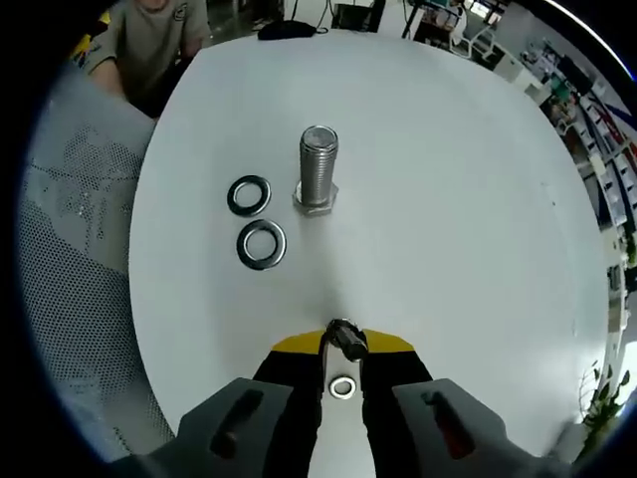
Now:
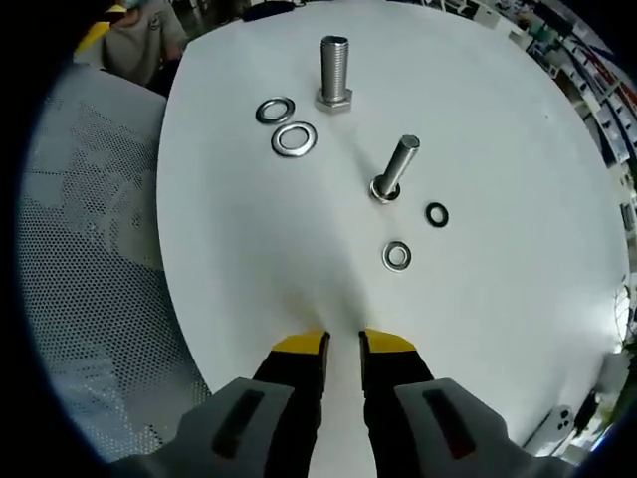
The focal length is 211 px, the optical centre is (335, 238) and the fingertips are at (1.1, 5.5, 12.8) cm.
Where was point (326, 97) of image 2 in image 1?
[305, 198]
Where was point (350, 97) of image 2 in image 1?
[334, 196]
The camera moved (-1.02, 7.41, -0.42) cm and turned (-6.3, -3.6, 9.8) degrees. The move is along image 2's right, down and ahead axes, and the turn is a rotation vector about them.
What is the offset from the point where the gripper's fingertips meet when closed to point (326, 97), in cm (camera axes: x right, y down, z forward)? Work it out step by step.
Same point in image 1: (305, 198)
Lens distortion: too large to triangulate
Depth ≈ 14.1 cm
Right of the camera ≈ -0.7 cm
Down from the camera ≈ -11.3 cm
From the fingertips = (right, down, depth) − fingertips = (-0.7, -11.3, 14.1) − (1.1, 5.5, 12.8) = (-1.8, -16.8, 1.3) cm
Is that point where the fingertips would close? no
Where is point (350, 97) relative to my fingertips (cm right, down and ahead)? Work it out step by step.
Same point in image 1: (334, 196)
Lens distortion: too large to triangulate
Depth ≈ 14.6 cm
Right of the camera ≈ 1.3 cm
Down from the camera ≈ -11.7 cm
From the fingertips = (right, down, depth) − fingertips = (1.3, -11.7, 14.6) − (1.1, 5.5, 12.8) = (0.2, -17.2, 1.8) cm
Is that point where the fingertips would close? no
